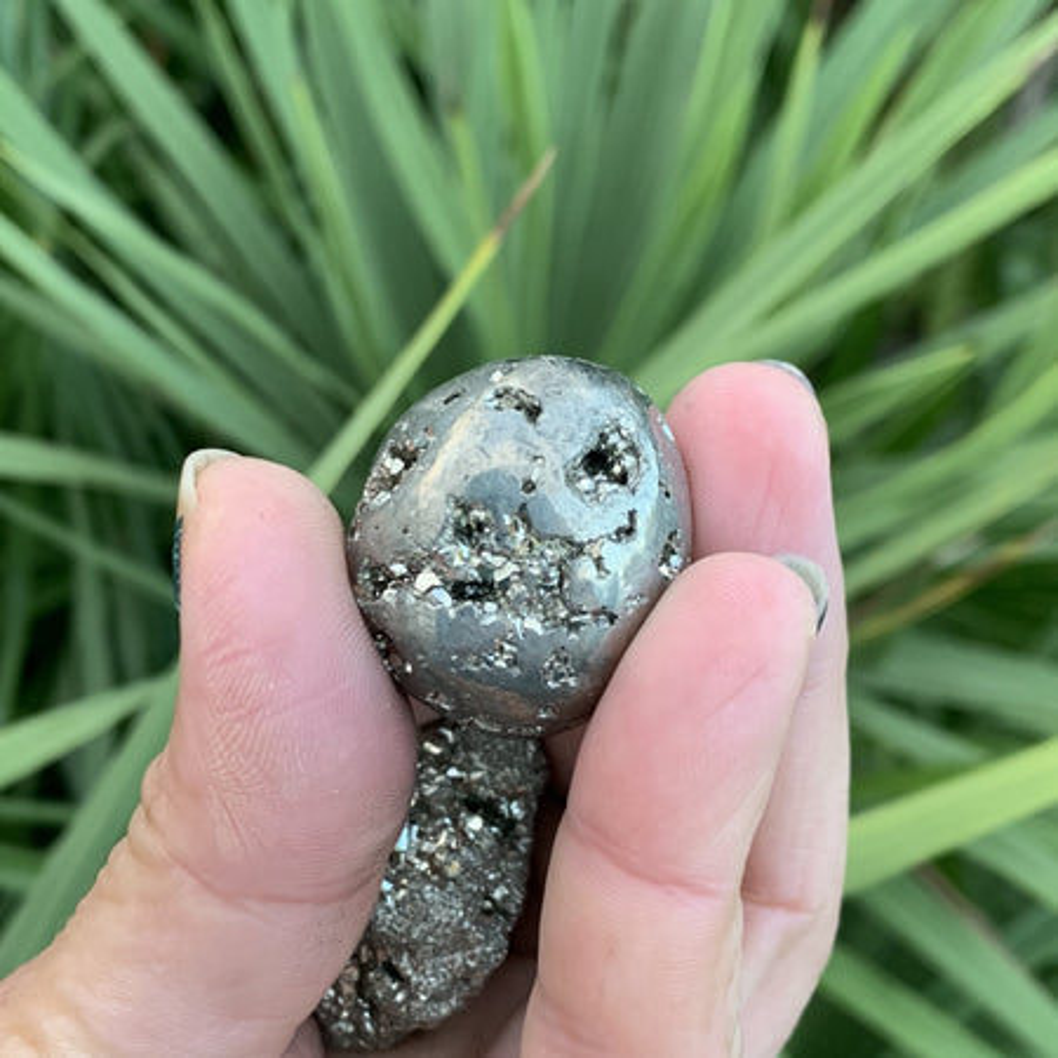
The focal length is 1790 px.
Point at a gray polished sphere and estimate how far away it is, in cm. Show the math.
Position in the image: (518, 541)
Edges: (447, 711), (588, 363)
Size in pixels = √((588 - 447)² + (711 - 363)²) = 375 px
True size ≈ 3.3 cm
Distance = focal length × true size / size in pixels = 1790 × 3.3 / 375 = 15.8 cm
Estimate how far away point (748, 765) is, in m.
0.15
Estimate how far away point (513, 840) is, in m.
0.18
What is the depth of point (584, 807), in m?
0.16
